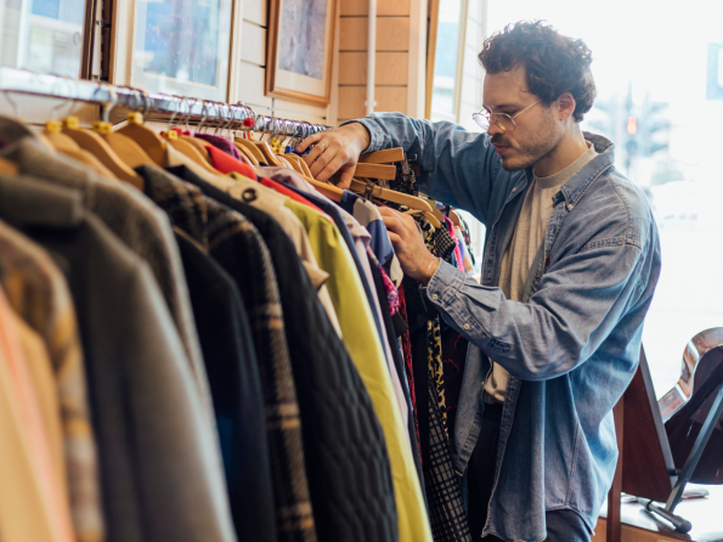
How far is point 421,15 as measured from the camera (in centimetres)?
280

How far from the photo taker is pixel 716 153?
3.54m

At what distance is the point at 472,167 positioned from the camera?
1.70m

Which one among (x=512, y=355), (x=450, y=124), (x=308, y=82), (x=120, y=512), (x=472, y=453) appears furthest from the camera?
(x=308, y=82)

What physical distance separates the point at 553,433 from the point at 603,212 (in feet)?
1.55

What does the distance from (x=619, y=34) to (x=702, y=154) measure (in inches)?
30.4

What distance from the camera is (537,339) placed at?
121cm

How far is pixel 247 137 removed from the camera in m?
1.34

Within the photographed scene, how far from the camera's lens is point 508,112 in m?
1.48

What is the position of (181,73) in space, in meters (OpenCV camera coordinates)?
(-0.46, -0.50, 1.72)

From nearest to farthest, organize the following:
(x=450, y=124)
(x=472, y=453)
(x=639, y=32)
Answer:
(x=472, y=453) < (x=450, y=124) < (x=639, y=32)

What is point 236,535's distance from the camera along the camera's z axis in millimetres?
588

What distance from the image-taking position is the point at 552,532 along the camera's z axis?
1.41 meters

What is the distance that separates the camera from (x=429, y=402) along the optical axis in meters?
1.22

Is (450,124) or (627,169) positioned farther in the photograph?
(627,169)

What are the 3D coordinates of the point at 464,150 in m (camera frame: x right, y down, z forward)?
(0.26, -0.30, 1.69)

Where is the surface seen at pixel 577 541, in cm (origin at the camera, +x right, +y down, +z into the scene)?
(45, 56, 140)

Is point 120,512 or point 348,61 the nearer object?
point 120,512

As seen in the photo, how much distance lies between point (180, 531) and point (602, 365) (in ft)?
3.83

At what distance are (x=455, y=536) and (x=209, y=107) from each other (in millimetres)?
822

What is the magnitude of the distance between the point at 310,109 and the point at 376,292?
1.72 metres

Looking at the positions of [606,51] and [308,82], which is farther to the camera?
[606,51]

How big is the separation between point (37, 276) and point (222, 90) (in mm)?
1556
